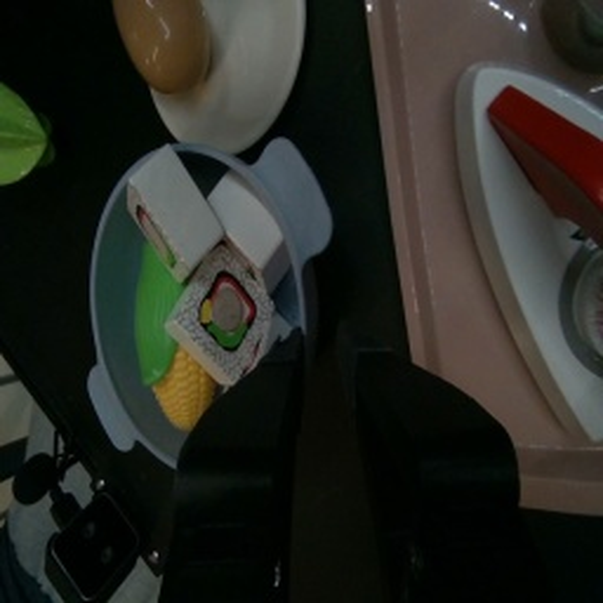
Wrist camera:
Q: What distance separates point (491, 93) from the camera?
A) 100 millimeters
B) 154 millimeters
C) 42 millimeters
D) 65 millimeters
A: B
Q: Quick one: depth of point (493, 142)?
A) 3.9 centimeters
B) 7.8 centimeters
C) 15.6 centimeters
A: C
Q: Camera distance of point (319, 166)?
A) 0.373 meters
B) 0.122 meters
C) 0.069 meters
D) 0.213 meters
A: D
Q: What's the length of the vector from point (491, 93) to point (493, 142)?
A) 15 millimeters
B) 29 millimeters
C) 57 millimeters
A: A
